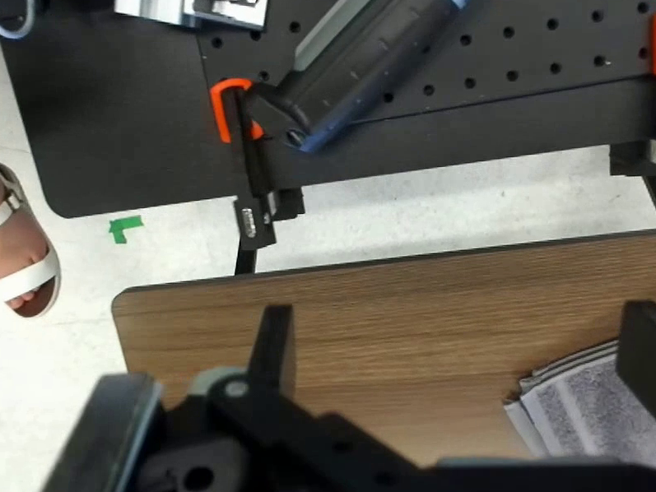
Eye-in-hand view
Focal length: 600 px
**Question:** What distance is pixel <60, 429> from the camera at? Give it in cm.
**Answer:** Somewhere near 150.2 centimetres.

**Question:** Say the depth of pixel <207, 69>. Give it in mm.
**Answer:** About 447 millimetres.

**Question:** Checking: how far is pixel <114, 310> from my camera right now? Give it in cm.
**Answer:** Depth: 56.2 centimetres.

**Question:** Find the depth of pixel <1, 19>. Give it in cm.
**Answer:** That's 42.3 centimetres.

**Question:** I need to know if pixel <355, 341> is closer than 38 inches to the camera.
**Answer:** yes

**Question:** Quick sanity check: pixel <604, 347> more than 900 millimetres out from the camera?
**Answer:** no

